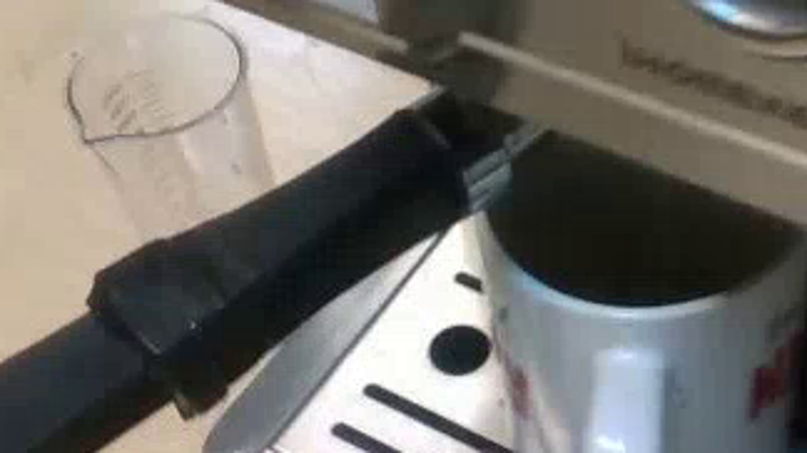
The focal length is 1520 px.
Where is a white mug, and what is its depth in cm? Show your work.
Location: (696, 404)
Edge pixels: (506, 374), (791, 404)
Size in the image = sqrt((791 - 506)**2 + (404 - 374)**2) = 287 px
Physical size ~ 7.5 cm
Depth = focal length * physical size / size in the image = 1520 * 7.5 / 287 = 39.7 cm
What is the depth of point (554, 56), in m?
0.252
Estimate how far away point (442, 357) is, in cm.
45.3
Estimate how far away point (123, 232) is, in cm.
56.6
